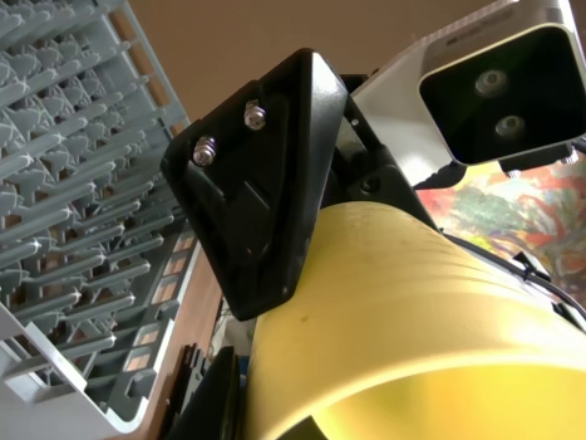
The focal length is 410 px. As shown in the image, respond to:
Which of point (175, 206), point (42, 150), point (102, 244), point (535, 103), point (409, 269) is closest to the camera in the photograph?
point (409, 269)

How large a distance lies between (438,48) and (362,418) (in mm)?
133

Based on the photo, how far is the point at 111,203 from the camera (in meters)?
0.496

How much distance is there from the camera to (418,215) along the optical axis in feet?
0.550

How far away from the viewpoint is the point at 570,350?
5.6cm

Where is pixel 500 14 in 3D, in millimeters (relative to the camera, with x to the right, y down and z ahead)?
(72, -72, 150)

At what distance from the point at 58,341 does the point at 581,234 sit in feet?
10.391

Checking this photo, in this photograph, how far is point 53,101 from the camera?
0.449 metres

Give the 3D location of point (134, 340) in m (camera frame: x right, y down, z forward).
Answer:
(-0.165, 0.125, 0.407)

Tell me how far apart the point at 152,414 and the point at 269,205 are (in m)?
0.491

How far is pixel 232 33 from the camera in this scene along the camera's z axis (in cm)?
73.5

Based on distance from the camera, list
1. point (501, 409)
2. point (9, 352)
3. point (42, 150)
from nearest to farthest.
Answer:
point (501, 409), point (9, 352), point (42, 150)

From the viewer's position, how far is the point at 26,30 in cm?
42.4

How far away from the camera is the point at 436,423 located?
4.40 inches

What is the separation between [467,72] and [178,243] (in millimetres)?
467

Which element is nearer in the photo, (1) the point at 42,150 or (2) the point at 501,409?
(2) the point at 501,409

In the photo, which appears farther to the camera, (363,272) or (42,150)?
(42,150)

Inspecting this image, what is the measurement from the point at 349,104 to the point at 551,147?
0.243 feet

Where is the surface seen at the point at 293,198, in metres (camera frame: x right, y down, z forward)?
(0.000, -0.005, 0.102)

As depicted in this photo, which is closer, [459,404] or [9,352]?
[459,404]

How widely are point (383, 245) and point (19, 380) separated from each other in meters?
0.304

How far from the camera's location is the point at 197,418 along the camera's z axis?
2.39 inches

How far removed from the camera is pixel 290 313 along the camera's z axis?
8.2 centimetres
